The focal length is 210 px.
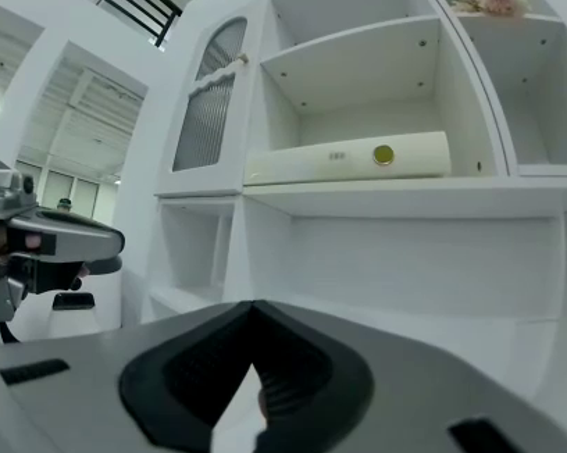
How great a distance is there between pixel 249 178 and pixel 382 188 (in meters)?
0.213

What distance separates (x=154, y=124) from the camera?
3.375 ft

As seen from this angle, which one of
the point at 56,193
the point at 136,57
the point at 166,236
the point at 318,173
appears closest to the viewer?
the point at 318,173

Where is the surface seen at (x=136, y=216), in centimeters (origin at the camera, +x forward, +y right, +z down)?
(96.3, -78.6, -4.1)

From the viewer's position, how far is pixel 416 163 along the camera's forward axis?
23.9 centimetres

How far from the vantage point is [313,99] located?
499 millimetres

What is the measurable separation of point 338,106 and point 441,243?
41.8cm

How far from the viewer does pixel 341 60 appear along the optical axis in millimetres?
358

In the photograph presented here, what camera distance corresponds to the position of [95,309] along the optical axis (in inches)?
23.87

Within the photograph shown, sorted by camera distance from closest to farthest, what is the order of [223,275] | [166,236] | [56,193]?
[166,236]
[223,275]
[56,193]

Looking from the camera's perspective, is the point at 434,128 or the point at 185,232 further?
the point at 185,232

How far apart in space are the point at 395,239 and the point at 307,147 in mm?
289

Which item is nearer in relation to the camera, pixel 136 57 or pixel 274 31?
pixel 274 31

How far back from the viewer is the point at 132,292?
88.8 cm

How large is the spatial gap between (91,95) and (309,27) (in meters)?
2.279

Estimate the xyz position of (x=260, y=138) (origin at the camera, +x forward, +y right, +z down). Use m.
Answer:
(0.399, -0.044, -0.179)

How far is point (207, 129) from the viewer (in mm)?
415

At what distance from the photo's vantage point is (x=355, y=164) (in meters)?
0.275

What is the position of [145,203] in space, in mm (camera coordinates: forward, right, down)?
(934, -711, -107)

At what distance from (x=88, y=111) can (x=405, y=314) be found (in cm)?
313.5

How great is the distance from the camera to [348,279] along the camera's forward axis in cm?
48.3

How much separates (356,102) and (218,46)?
42.4cm
